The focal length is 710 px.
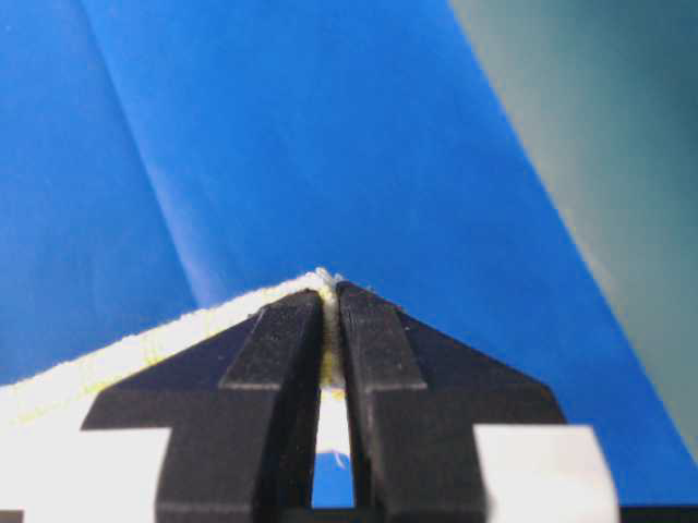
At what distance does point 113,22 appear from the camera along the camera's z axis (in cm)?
30.6

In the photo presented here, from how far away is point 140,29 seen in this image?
12.03 inches

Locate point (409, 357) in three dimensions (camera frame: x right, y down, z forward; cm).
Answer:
(0.9, 1.2, 9.9)

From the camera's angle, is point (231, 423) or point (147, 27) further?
point (147, 27)

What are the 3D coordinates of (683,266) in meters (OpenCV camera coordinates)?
(0.142, -0.002, 0.296)

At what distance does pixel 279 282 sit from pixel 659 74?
19.7 centimetres

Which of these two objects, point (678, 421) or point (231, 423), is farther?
point (678, 421)

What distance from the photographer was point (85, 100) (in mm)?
294

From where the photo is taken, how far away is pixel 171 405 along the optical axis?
8.1 cm

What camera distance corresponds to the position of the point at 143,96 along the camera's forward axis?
29.6cm

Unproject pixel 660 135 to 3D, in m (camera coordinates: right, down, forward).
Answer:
(0.139, -0.060, 0.312)

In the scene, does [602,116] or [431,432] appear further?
[602,116]

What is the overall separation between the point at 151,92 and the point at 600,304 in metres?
0.205

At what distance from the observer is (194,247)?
28.0 cm

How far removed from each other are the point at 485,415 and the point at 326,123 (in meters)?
0.234

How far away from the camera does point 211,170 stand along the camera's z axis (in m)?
0.289

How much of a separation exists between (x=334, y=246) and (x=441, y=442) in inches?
8.21

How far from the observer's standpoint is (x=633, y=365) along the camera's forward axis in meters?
0.281

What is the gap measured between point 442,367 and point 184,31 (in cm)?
25.6

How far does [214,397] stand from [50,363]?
20.4cm

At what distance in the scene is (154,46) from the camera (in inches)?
11.96
